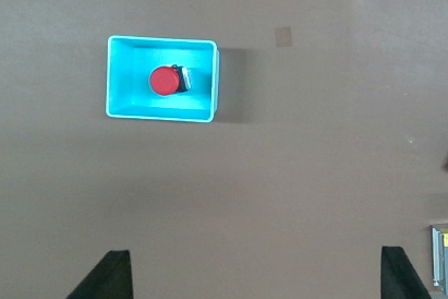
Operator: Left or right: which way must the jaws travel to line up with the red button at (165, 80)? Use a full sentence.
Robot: Relative to the gripper, the red button at (165, 80) is on the left.
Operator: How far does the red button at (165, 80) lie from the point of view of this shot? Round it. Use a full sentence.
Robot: Seen from the camera, the red button at (165, 80) lies at a depth of 55 cm.
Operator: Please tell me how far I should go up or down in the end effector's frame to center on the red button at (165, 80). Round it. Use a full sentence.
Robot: In the gripper's frame, the red button at (165, 80) sits relative to its pointing line, up or down, at 5 cm up.
